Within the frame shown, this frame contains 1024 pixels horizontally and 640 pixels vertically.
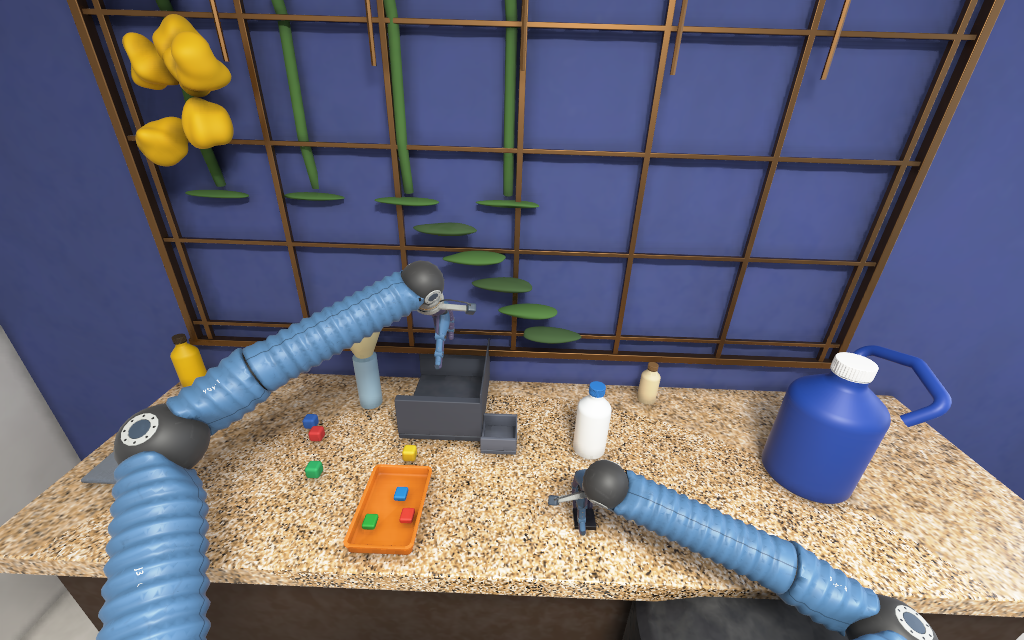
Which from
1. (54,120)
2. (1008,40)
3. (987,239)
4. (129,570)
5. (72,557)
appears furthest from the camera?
(987,239)

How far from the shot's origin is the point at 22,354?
1499 mm

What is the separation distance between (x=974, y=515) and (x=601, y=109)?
1371 millimetres

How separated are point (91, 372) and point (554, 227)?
172.6cm

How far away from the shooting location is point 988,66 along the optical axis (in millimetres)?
1035

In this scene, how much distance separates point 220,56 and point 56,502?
115.1 centimetres

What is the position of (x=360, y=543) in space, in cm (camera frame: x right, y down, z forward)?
(-33.2, 48.9, 92.8)

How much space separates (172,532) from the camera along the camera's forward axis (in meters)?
0.554

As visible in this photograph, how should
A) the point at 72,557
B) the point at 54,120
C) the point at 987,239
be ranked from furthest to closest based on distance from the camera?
the point at 987,239
the point at 54,120
the point at 72,557

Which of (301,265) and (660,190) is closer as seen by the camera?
(660,190)

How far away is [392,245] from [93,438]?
153.5cm

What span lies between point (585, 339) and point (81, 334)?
1722 millimetres

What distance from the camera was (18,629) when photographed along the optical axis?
5.024 feet

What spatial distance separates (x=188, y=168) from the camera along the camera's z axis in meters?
1.194

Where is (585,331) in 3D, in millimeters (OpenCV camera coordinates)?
(242, 38, 1398)

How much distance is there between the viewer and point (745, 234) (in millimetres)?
1238

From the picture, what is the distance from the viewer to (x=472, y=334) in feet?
4.641

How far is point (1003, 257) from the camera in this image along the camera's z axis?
1.249 m

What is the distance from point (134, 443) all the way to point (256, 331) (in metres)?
0.903

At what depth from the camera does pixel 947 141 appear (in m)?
1.112

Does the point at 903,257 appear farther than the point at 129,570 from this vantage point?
Yes

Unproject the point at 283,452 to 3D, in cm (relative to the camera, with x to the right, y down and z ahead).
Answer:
(-62.8, 36.4, 116.5)

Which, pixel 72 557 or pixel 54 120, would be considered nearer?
pixel 72 557
